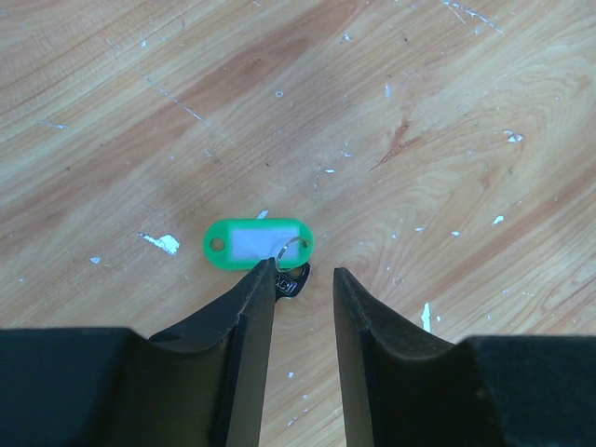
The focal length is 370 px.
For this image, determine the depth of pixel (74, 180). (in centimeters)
14.4 centimeters.
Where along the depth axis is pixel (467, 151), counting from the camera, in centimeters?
18.1 centimeters.
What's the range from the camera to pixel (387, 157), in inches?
6.8 inches.
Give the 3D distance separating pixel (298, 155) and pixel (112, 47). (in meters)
0.085 meters.
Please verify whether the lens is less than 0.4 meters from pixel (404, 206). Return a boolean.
True
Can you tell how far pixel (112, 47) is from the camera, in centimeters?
14.0 centimeters.
